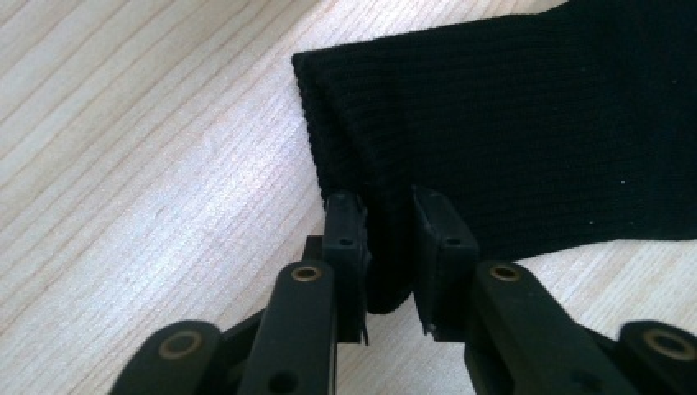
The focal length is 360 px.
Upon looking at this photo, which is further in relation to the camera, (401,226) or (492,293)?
(401,226)

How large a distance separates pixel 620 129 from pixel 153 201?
0.14 m

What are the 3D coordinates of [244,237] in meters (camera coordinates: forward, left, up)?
(0.112, 0.033, -0.013)

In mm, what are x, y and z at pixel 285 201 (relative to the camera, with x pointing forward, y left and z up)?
(113, 20, -1)

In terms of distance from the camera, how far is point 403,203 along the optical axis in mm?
94

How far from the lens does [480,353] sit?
0.224 feet

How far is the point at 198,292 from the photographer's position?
11.1cm

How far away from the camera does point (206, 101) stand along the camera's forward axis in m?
0.11

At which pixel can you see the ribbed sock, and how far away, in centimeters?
(510, 122), 9.8 centimeters

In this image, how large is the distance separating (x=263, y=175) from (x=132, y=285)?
5.3cm

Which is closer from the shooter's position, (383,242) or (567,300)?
(383,242)

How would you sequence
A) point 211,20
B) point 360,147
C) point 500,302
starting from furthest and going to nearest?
1. point 211,20
2. point 360,147
3. point 500,302

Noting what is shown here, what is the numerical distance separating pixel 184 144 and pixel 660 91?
0.14 metres

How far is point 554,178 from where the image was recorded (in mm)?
98

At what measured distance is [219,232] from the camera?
0.11 m

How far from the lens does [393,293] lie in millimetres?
94

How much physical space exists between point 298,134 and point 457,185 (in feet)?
0.17

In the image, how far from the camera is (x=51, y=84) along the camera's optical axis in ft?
0.36
